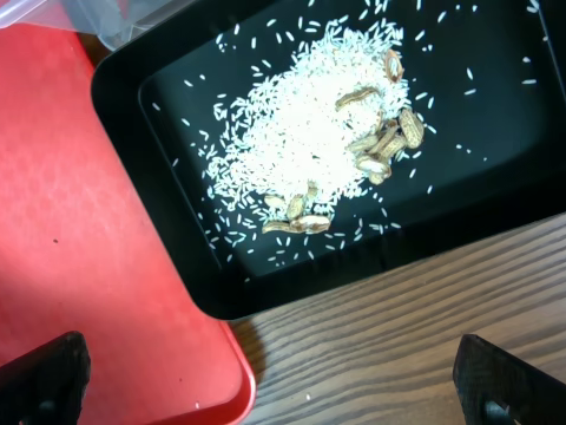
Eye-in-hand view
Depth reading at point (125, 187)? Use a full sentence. In this image, the depth of point (125, 187) is roughly 0.29 m.
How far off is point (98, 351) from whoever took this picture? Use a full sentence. The distance from the camera to point (98, 351) is 0.34 m.
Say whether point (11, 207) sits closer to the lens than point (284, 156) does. Nope.
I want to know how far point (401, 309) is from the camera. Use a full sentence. Looking through the camera, point (401, 309) is about 0.28 m away.
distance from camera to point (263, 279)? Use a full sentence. The camera is separated from point (263, 279) by 0.29 m.
